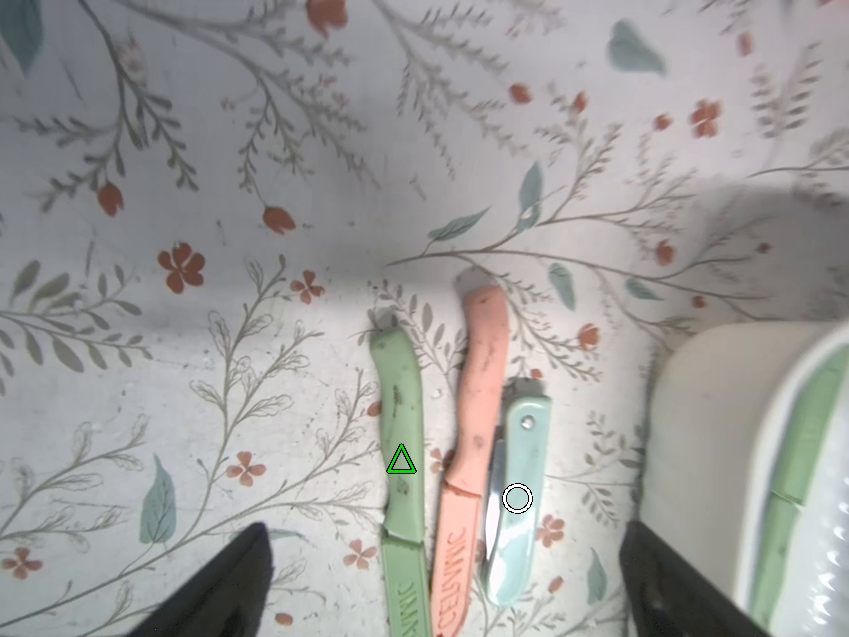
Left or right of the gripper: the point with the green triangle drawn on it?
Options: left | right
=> left
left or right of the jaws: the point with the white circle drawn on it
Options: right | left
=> right
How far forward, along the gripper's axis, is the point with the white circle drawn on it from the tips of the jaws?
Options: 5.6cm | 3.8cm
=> 5.6cm
